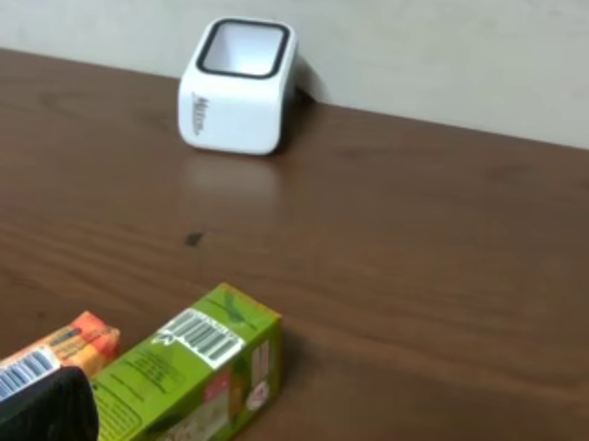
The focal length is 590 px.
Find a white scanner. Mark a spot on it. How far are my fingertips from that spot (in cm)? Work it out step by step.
Where the fingertips would meet: pixel (380, 413), depth ≈ 9.5 cm
White scanner: pixel (237, 73), depth ≈ 48.6 cm
Ahead = object depth − fingertip depth = 48.6 − 9.5 = 39.1 cm
Right of the fingertips ≈ -11.8 cm
Down from the fingertips ≈ -13.6 cm
Distance = √(ahead² + right² + down²) = √(39.1² + (-11.8)² + (-13.6)²) = 43.0 cm
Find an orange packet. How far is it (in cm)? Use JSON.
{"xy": [81, 345], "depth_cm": 24.1}
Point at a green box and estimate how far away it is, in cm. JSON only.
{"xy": [186, 389], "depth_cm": 22.1}
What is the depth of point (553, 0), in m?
0.515
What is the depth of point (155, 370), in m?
0.226
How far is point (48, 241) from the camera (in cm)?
38.1
